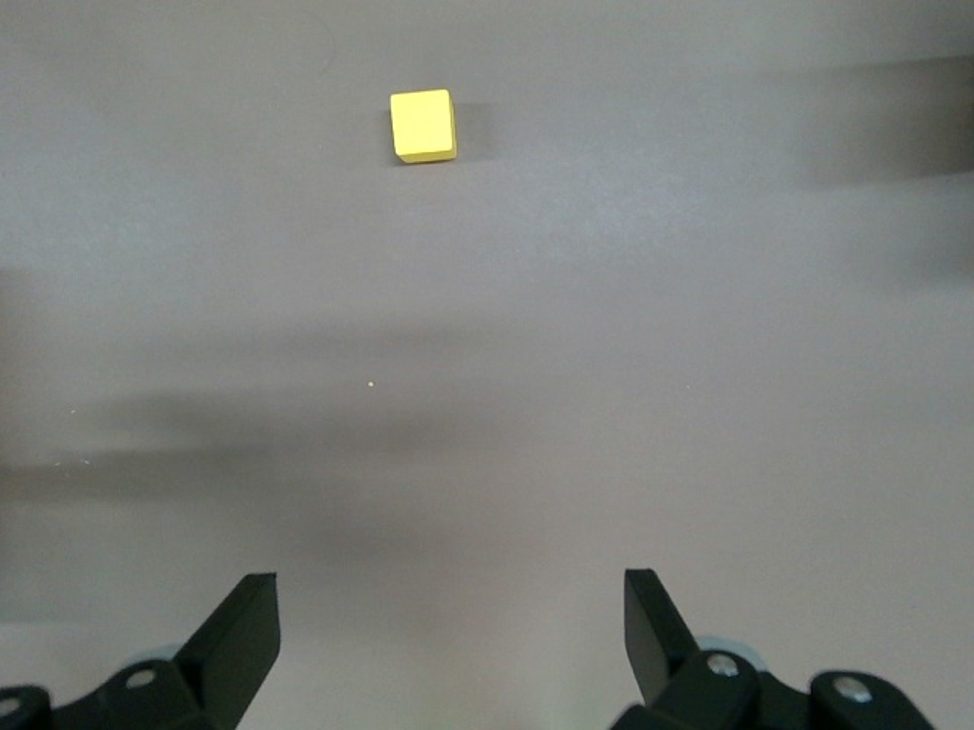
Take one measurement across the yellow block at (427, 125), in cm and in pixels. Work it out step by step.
Real span ≈ 5.2 cm
Edges: (394, 129), (454, 123)
Span in pixels = sqrt((454 - 394)^2 + (129 - 123)^2) = 60 px
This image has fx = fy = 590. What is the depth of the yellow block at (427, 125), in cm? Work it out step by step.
Distance = focal length * real span / span in pixels = 590 * 5.2 / 60 = 51.1 cm
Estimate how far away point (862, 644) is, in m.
0.618
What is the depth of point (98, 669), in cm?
65.9
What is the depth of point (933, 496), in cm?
58.5
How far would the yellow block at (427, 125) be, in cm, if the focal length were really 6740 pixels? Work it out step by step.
Distance = focal length * real span / span in pixels = 6740 * 5.2 / 60 = 584.1 cm
